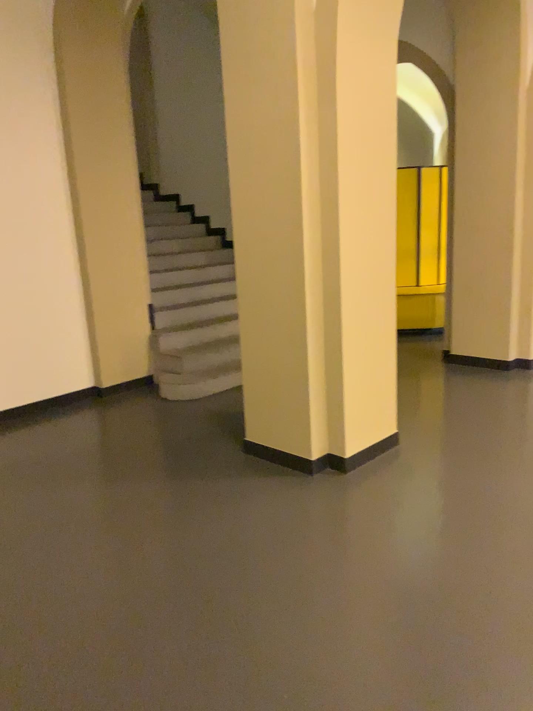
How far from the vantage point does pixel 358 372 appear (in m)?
3.36

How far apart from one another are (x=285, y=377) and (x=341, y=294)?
1.83 feet

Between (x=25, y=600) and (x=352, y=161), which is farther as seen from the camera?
(x=352, y=161)

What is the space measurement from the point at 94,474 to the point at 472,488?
2107 mm

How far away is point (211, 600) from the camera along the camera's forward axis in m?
2.24

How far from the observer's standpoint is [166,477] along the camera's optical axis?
3.37 meters

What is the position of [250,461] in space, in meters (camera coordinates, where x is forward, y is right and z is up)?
(3.55, -0.09, -0.68)

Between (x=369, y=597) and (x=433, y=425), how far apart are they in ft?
6.46

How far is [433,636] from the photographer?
6.55 feet

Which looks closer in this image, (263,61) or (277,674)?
(277,674)

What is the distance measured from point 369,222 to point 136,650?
2.36m

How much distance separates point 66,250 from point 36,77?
51.4 inches

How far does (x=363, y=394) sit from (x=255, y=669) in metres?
1.81

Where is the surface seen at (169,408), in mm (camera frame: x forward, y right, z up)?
(4676, -760, -479)

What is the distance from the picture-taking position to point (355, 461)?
3.43 metres

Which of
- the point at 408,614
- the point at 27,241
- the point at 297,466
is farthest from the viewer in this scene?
the point at 27,241

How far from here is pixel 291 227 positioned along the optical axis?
10.2 feet

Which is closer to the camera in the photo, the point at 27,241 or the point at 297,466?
the point at 297,466

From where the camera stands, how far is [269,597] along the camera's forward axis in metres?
2.25

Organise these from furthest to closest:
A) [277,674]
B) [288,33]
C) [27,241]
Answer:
[27,241], [288,33], [277,674]

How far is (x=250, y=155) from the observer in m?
3.18

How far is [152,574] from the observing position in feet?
7.96

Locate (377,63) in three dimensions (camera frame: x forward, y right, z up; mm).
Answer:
(3125, 594, 1500)
